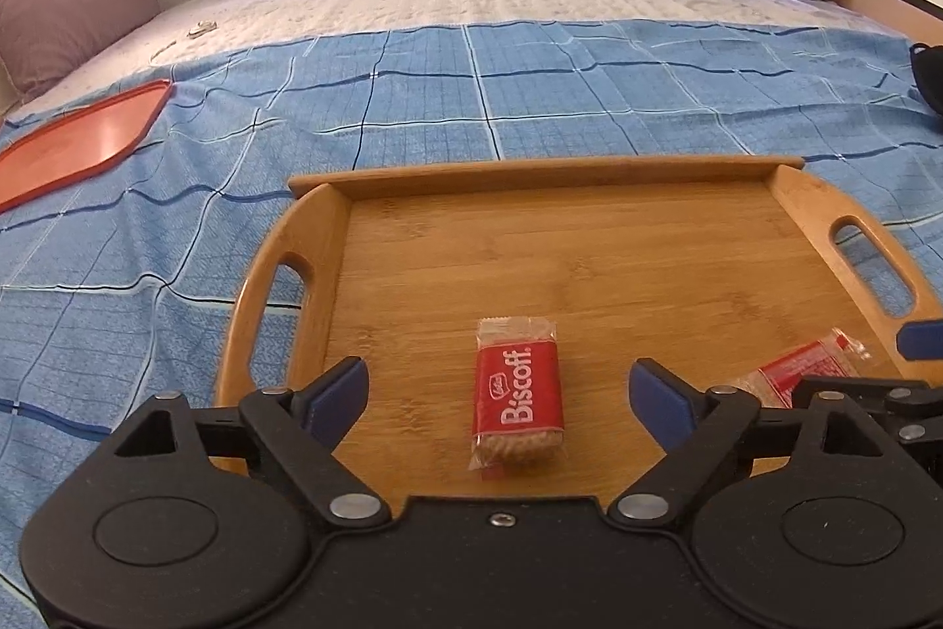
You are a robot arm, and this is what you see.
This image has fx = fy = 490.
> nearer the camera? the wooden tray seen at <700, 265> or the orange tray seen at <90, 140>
the wooden tray
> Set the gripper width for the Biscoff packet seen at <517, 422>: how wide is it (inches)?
approximately 1.4 inches
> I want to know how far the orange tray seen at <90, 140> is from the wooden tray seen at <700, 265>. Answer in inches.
approximately 26.1 inches
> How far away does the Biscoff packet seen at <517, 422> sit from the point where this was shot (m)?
approximately 0.182 meters
